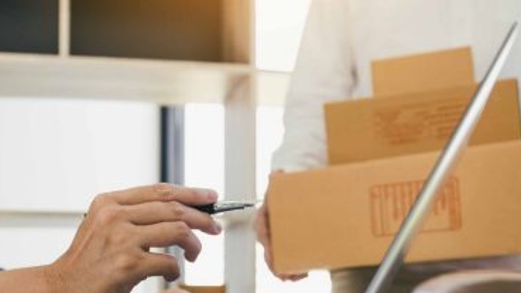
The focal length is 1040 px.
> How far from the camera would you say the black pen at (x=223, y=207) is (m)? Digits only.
0.772
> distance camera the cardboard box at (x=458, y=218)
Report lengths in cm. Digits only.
107.2
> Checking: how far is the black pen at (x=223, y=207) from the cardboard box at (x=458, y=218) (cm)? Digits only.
39.6
